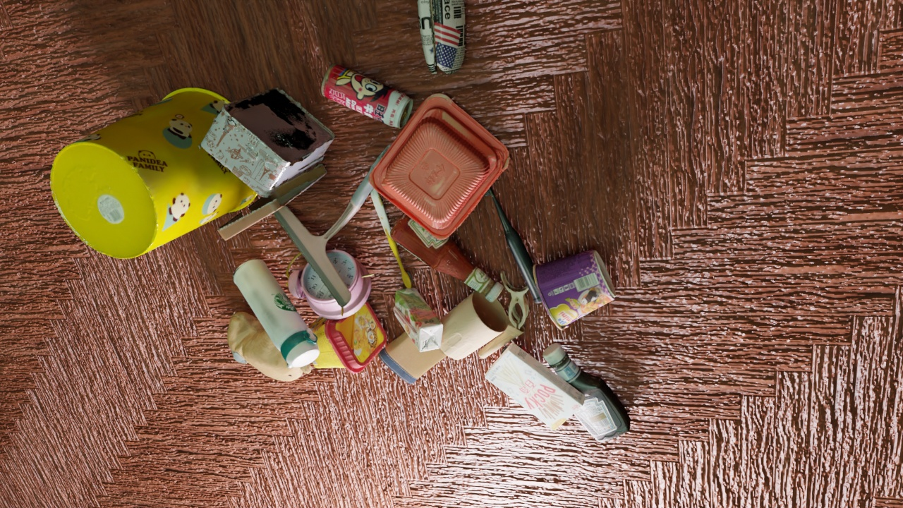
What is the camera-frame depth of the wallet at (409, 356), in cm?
119.9
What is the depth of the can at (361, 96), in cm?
99.2
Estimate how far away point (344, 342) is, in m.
1.132
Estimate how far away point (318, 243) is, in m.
1.061
